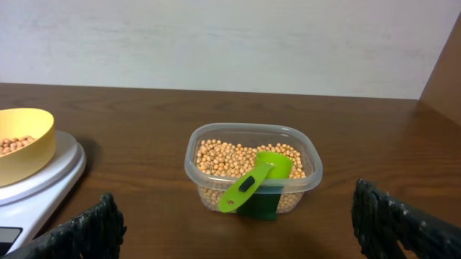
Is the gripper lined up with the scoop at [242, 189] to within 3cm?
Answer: No.
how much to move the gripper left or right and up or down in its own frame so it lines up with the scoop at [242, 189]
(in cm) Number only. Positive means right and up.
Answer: 1.2, -7.0
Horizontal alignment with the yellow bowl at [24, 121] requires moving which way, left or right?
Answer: left
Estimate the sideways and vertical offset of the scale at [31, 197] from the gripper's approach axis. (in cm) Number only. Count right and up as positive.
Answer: -23.0, -11.4
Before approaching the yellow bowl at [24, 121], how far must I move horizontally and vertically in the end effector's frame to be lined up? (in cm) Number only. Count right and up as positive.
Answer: -28.3, -5.4
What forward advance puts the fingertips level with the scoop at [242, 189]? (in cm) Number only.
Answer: 10.1
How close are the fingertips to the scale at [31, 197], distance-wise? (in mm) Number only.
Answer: 292
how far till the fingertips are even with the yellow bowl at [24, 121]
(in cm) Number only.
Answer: 22.1
